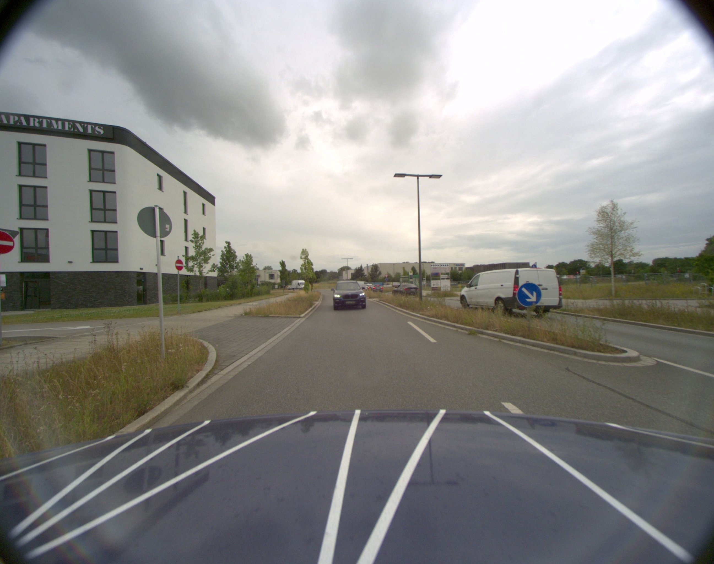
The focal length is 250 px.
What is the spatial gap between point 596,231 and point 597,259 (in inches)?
81.0

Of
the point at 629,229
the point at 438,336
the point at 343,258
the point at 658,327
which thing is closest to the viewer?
the point at 438,336

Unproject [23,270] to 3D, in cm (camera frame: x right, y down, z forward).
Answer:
(-2474, -109, 1850)

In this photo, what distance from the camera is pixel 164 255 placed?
24845 mm

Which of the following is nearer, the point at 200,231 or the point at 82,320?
the point at 82,320

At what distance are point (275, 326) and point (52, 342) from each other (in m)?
5.97

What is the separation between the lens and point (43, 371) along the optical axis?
413 cm

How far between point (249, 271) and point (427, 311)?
102 feet

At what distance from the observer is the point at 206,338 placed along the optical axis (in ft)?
25.4

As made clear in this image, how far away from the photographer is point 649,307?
8.04 meters

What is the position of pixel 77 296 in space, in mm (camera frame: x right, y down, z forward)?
(-21799, 881, 19440)

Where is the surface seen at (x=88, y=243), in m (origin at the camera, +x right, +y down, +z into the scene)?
(-21.08, -3.22, 19.62)

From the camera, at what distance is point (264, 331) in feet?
28.5

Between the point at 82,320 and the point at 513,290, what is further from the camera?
the point at 82,320

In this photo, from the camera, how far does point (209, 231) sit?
34513 mm

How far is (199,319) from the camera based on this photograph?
11677 mm

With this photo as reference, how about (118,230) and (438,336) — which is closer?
(438,336)

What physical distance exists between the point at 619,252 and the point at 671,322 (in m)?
12.0

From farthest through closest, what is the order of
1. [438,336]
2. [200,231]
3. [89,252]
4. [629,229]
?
[200,231], [89,252], [629,229], [438,336]

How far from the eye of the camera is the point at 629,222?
16900 millimetres

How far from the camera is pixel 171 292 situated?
25.6m

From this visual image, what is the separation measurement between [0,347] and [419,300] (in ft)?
47.9

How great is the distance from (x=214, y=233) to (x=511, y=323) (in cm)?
3918
